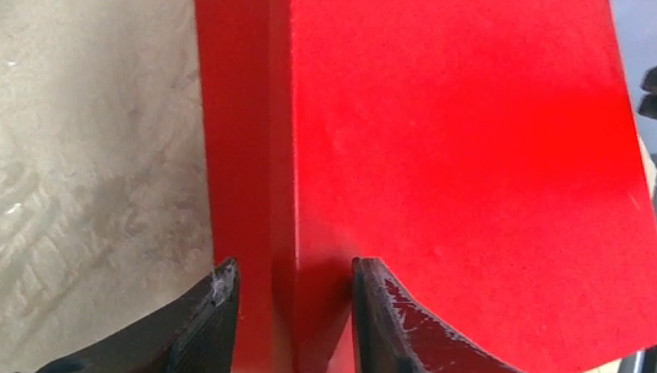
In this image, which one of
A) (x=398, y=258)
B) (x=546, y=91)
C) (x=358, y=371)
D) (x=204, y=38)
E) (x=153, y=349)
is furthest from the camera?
(x=546, y=91)

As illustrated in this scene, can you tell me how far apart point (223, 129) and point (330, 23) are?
0.178 ft

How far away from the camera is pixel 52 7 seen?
170 mm

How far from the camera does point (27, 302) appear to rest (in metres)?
0.155

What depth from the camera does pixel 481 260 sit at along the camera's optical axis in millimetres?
180

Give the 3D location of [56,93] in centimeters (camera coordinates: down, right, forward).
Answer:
(-3.0, -8.7, 16.8)

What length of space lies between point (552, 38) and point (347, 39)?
132 millimetres

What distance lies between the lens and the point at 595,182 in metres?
0.245

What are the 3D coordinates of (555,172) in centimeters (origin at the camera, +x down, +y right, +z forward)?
(-0.6, 9.7, 22.3)

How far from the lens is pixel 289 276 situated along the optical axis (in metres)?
0.137

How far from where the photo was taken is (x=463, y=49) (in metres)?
0.195

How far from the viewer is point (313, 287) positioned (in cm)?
13.9

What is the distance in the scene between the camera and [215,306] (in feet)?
0.355

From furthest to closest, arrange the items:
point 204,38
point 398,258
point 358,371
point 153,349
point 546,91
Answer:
point 546,91
point 204,38
point 398,258
point 358,371
point 153,349

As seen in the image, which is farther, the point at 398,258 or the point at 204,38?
the point at 204,38

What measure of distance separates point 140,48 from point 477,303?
0.147 metres

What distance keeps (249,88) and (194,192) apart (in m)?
0.049

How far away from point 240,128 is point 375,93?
0.045m

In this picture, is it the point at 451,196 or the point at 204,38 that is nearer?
the point at 451,196

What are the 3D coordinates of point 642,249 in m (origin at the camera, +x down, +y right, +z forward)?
(0.032, 0.160, 0.265)

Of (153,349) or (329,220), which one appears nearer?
(153,349)

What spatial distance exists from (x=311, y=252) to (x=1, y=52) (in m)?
0.113

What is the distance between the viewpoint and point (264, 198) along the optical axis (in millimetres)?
158
